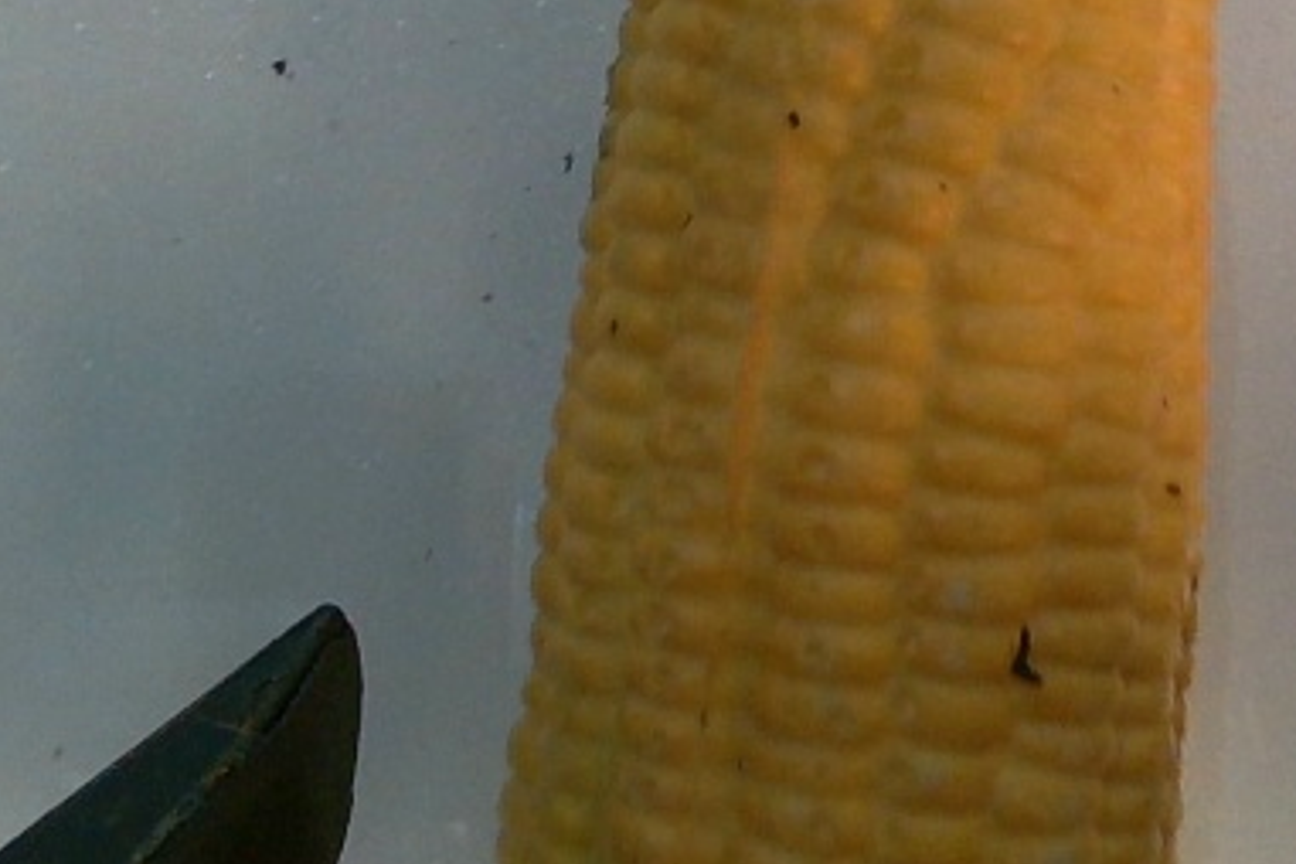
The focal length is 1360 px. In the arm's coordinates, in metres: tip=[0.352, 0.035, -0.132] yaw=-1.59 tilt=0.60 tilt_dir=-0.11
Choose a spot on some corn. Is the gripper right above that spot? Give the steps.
Corn: at (872, 454)
Spot straight below the gripper: (910, 667)
Error right in the image ≈ -0.005 m
Error up in the image ≈ 0.016 m
Image right, in the arm's axes = (cos(yaw), sin(yaw)) = (cos(-1.59), sin(-1.59)) = (-0.019, -1.000)
Image up, in the arm's axes = (-sin(yaw), cos(yaw)) = (1.000, -0.019)
Move = error right × image right + error up × image up = -0.005 × (-0.019, -1.000) + 0.016 × (1.000, -0.019) = (0.016, 0.005) m
Goal = tip + move = (0.352, 0.035) + (0.016, 0.005) = (0.368, 0.040) m
Length of the move = √(0.016² + 0.005²) = 0.017 m
Lined up (within 0.02 m)? 0.017 < 0.02, so yes
